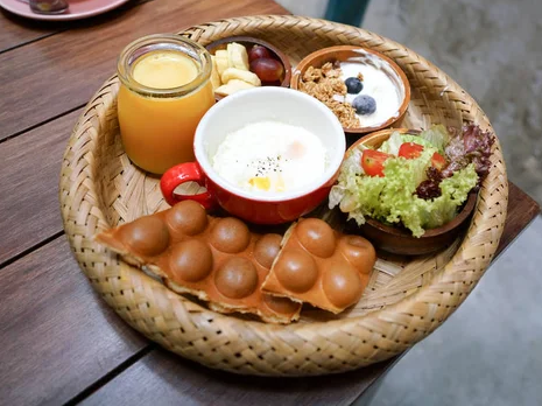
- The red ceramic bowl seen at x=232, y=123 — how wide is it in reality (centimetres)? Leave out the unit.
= 9.4
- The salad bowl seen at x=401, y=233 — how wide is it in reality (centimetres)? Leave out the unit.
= 9.0
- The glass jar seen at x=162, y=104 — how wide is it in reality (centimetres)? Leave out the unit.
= 6.3
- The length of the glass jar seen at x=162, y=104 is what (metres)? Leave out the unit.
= 0.096
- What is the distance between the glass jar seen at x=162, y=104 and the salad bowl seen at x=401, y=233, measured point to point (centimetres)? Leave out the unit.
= 18.0
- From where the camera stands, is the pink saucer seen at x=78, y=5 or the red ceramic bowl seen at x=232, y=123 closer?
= red ceramic bowl
